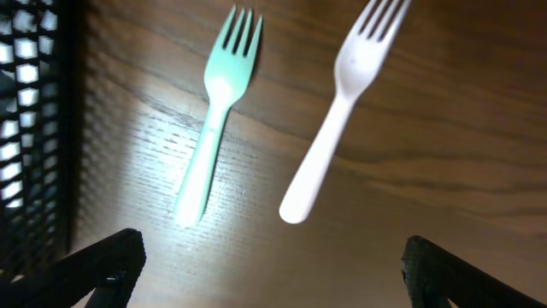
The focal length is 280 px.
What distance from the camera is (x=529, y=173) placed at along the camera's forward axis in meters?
0.192

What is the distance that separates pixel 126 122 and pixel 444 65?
206mm

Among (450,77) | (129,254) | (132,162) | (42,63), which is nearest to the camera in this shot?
(129,254)

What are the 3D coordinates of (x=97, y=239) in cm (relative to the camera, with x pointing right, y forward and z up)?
(-15.0, 23.7, -7.4)

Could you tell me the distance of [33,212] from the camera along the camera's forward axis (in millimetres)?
172

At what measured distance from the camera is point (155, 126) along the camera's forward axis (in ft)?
0.620

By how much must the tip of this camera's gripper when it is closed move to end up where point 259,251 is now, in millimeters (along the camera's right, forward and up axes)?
(-10, 140, -48)

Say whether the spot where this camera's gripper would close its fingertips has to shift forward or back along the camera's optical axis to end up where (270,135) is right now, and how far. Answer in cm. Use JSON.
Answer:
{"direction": "forward", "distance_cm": 9.3}

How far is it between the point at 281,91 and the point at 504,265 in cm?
23.8

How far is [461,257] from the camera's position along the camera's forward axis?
0.228m

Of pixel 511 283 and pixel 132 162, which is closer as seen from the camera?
pixel 132 162

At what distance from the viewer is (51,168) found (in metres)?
0.178

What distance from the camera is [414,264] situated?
8.9 cm

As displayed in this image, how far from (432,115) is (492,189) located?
0.079 metres

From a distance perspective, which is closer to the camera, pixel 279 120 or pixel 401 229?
pixel 279 120

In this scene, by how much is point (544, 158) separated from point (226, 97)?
217 millimetres

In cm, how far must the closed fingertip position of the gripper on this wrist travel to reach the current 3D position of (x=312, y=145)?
10.6

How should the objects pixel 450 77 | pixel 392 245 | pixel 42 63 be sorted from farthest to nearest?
pixel 392 245 > pixel 450 77 > pixel 42 63

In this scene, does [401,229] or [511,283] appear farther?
[511,283]

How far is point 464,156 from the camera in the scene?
18.9cm

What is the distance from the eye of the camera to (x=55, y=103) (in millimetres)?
162

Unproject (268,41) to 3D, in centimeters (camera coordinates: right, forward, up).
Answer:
(-0.1, 16.2, 6.5)

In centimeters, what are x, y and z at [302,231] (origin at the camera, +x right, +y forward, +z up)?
(2.6, 22.3, -6.3)

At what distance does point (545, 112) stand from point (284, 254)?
206mm

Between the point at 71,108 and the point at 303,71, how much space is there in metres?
0.152

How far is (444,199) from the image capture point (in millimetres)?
204

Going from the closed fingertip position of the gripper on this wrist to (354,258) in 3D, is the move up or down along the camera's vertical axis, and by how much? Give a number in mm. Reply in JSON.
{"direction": "down", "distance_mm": 55}
